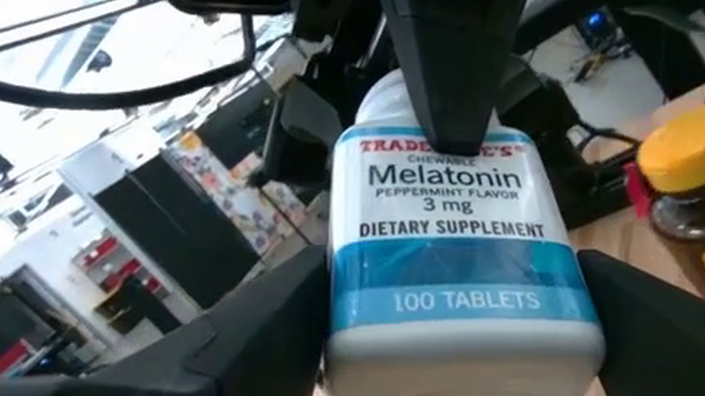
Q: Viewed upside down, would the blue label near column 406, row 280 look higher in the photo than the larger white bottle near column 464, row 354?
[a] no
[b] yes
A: a
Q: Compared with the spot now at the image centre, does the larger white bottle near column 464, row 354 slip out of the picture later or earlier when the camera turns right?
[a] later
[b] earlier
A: a
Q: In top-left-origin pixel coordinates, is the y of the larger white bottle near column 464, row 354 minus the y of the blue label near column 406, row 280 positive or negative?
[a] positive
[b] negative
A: a
